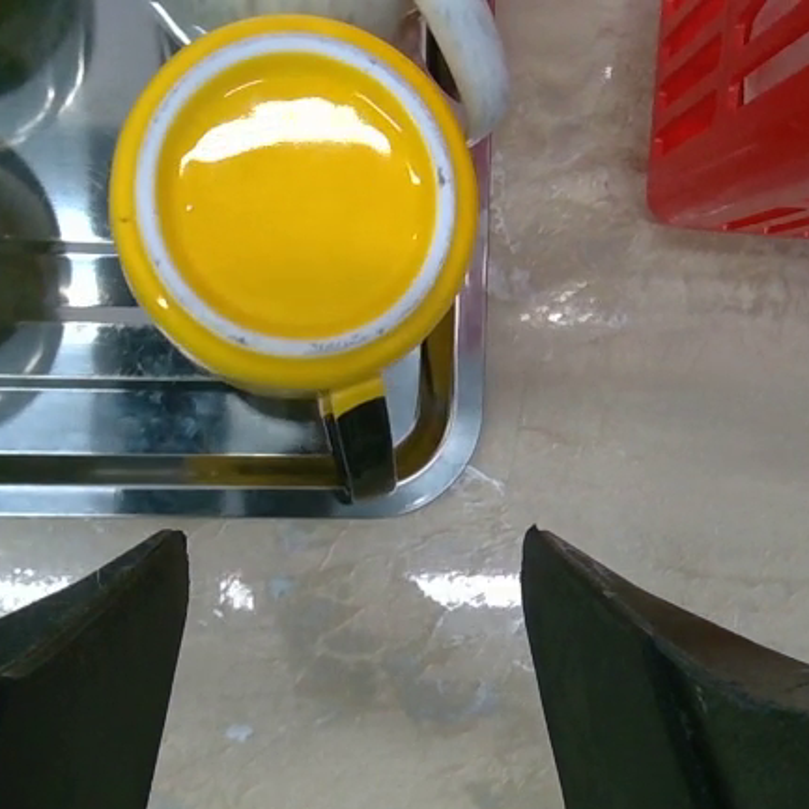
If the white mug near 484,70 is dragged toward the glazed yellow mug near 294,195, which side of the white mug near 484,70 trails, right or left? Right.
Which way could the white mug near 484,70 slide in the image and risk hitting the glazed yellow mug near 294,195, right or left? Left.
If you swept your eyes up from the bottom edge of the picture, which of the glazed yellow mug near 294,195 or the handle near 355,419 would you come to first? The handle.
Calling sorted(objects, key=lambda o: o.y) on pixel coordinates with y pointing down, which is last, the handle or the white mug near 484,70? The handle.
